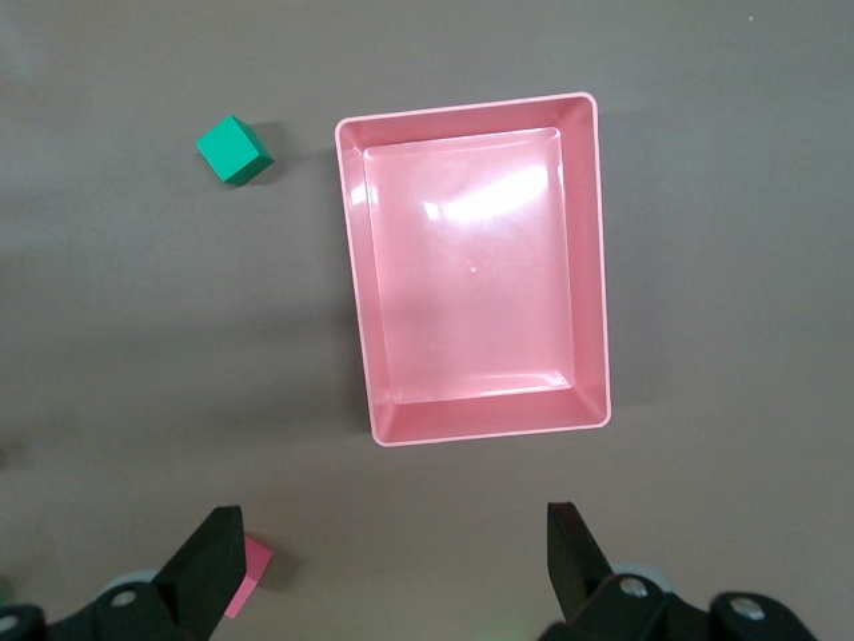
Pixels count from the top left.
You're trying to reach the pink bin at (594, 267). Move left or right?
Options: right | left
right
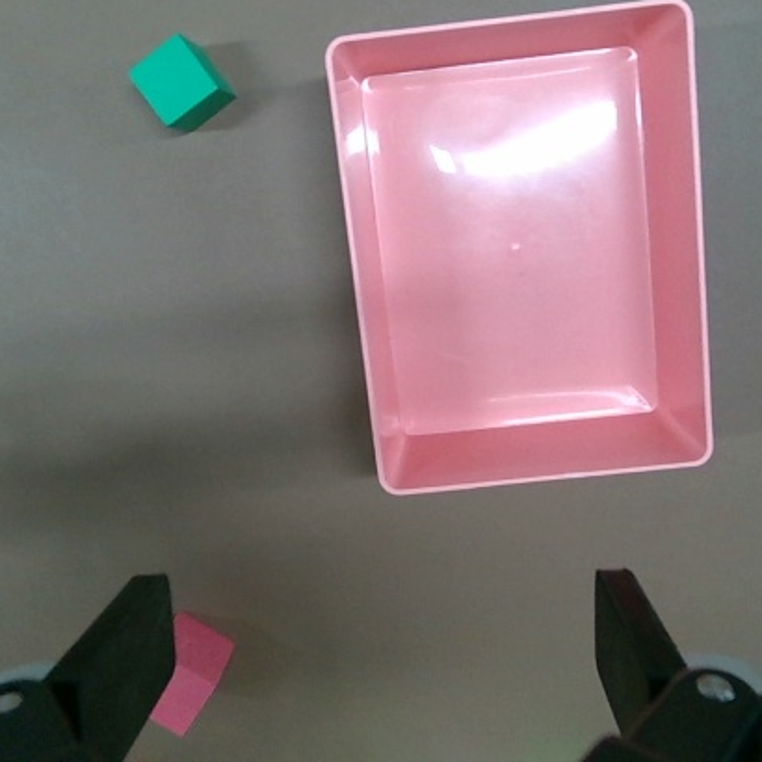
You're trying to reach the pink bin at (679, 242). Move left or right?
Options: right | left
right
